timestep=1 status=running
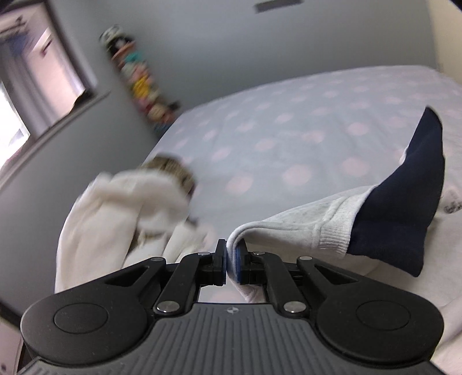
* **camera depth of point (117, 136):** 169.7 centimeters
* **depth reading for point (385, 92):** 59.8 centimeters
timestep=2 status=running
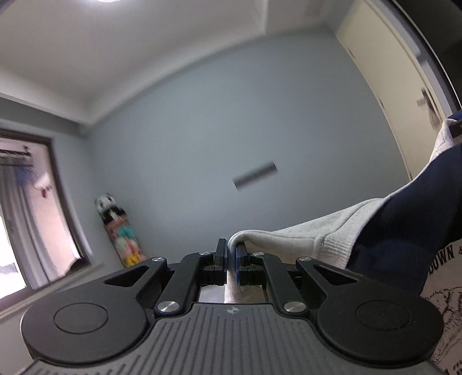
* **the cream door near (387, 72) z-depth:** 144.4 centimeters
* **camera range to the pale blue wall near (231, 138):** 187.3 centimeters
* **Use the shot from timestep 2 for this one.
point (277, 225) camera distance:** 183.3 centimeters
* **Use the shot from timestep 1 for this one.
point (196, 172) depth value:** 66.0 centimeters
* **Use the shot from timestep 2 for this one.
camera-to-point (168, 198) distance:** 197.8 centimeters
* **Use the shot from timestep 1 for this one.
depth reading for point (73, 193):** 133.2 centimeters
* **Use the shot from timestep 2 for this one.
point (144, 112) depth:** 199.1 centimeters
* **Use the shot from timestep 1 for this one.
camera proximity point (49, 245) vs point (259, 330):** point (259, 330)
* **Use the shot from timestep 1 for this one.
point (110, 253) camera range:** 32.8 centimeters
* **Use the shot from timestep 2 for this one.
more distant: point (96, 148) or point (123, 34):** point (96, 148)
